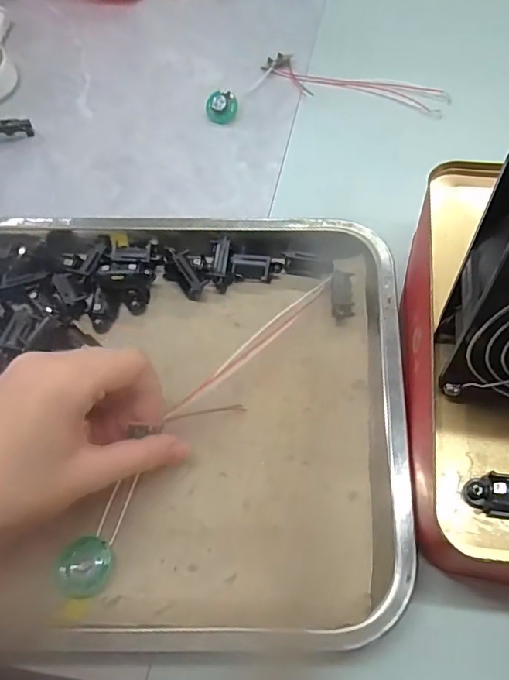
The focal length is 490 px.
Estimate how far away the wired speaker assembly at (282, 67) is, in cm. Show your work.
Edge pixels: (204, 107), (449, 98)
Physical size ≈ 22.2 cm
Size in the image = √((449 - 204)² + (107 - 98)²) = 245 px
Depth = focal length · physical size / size in the image = 490 · 22.2 / 245 = 44.4 cm
